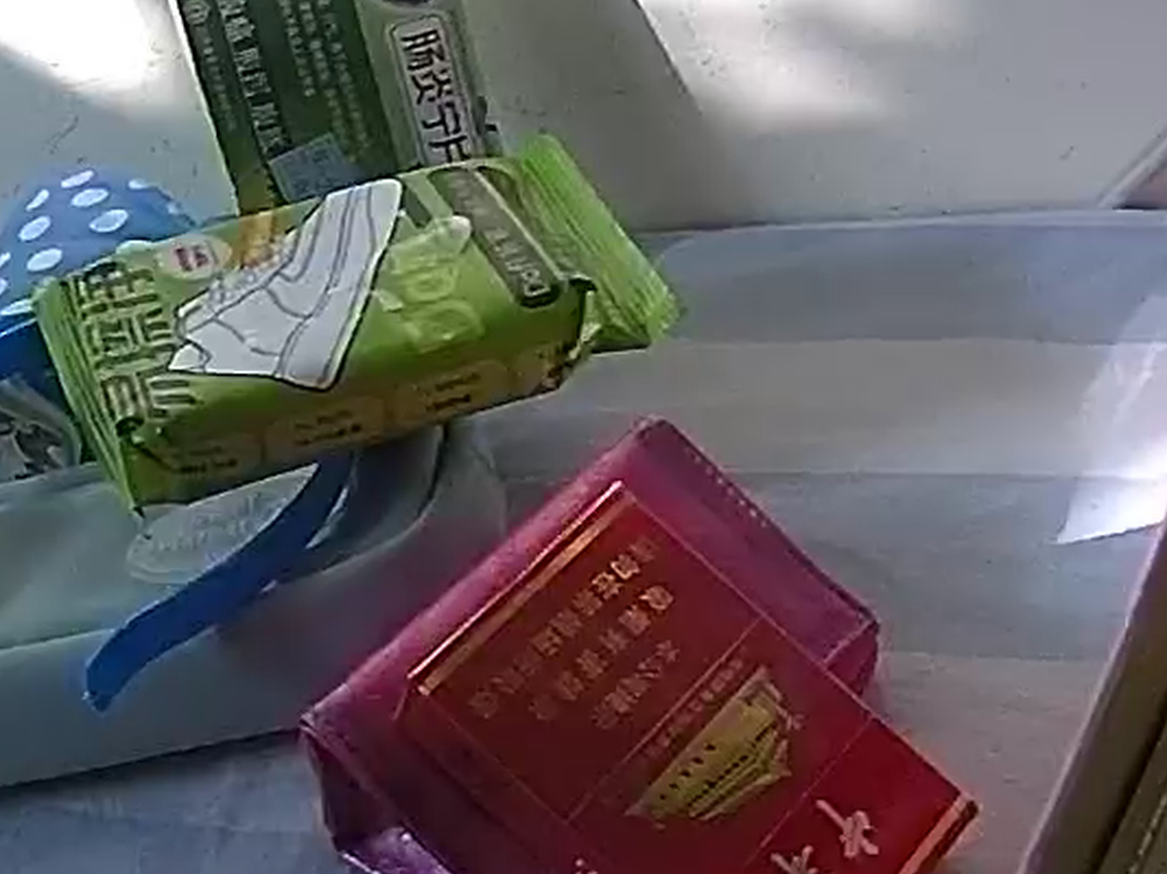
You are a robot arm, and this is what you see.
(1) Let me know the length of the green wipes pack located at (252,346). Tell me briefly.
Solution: The longest visible dimension of the green wipes pack located at (252,346) is 13.1 cm.
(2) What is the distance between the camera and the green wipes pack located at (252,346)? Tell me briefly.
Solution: The green wipes pack located at (252,346) has a depth from the camera of 33.7 cm.
